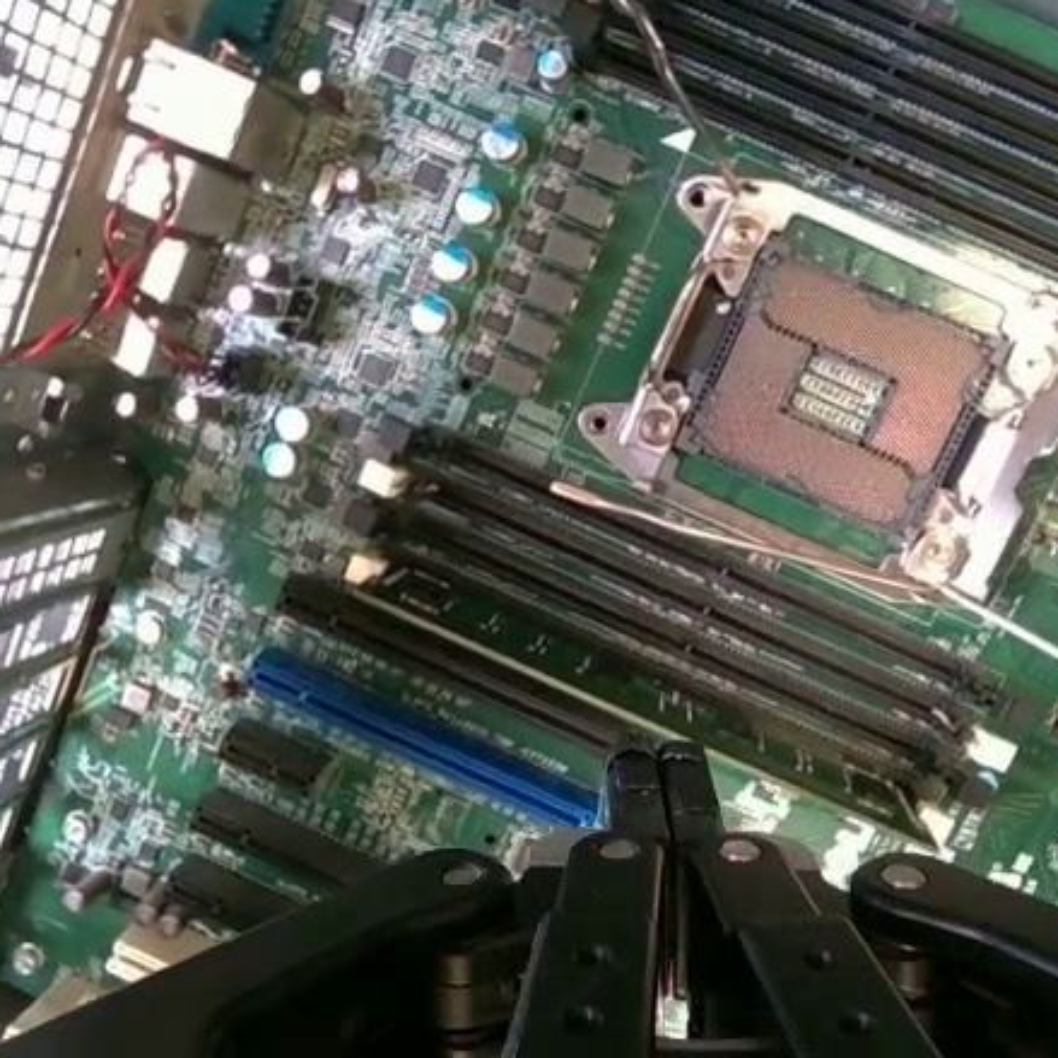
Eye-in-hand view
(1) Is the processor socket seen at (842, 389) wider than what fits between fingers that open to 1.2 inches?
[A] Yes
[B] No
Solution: A
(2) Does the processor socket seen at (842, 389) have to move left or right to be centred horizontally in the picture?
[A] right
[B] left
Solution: B
